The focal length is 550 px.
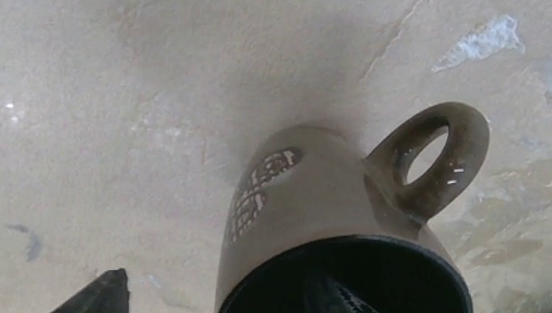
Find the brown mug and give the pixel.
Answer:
(307,220)

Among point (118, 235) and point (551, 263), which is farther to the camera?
point (551, 263)

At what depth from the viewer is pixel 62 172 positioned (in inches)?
8.15

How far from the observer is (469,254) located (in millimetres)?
243

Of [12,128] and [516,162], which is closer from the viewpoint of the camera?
[12,128]

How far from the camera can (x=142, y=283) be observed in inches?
9.27

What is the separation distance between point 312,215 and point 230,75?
7.8 cm

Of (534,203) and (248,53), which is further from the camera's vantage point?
(534,203)

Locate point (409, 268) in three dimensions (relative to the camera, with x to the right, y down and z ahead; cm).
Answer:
(3.7, 3.1, 15.5)

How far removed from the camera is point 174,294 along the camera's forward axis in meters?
0.240

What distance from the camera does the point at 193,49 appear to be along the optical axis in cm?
19.1

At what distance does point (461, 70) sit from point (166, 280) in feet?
0.476

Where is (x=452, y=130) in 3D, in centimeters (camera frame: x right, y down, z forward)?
(4.1, -0.6, 13.5)

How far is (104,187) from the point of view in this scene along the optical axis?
0.695ft

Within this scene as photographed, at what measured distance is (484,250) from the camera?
243 millimetres

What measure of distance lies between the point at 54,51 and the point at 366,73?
0.356 ft

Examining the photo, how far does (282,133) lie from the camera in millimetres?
204

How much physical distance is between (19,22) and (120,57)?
3.5 centimetres
